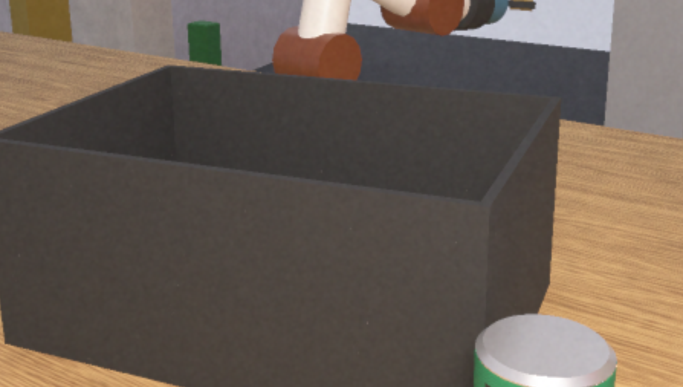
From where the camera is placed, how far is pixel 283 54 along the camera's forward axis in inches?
39.12

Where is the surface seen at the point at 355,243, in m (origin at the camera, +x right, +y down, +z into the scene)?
(0.008, 0.031, 0.559)

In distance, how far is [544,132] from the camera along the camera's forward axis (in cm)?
67.9

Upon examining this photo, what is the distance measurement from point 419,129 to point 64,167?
1.028ft

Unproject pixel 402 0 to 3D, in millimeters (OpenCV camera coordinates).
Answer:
(71, -222, 1023)

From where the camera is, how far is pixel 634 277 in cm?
81.5

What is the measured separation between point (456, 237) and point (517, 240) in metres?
0.101

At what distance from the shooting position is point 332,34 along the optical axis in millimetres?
971

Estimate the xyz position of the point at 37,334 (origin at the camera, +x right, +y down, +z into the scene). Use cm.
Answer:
(-23.5, 10.8, 69.4)

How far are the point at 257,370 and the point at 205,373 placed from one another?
0.043 meters

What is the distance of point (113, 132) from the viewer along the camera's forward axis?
79.6 centimetres

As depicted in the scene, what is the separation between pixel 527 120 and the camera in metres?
0.753

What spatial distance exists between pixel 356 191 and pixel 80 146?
313 mm

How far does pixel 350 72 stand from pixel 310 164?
18.9 cm

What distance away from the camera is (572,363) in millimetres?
476

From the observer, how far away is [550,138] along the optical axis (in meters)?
0.712

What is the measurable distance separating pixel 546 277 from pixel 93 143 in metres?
0.406

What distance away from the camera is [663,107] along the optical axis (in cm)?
274.4
